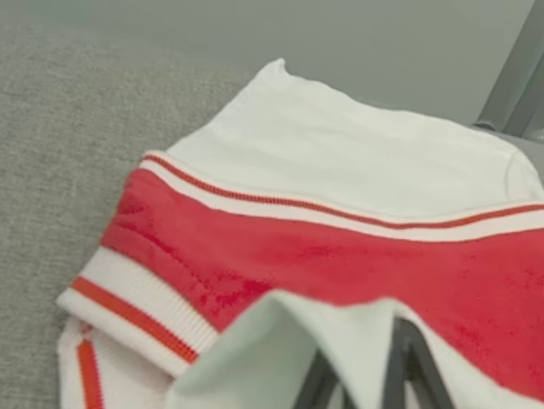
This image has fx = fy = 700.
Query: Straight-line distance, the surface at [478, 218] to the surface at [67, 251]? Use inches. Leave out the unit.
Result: 5.2
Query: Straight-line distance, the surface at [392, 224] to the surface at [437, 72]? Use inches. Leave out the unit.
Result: 17.4
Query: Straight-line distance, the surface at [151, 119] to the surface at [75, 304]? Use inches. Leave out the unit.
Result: 4.3
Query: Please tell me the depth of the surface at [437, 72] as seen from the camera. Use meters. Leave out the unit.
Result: 0.628
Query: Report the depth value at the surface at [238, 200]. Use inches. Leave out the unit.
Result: 8.2
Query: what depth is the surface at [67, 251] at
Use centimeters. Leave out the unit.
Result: 18.3
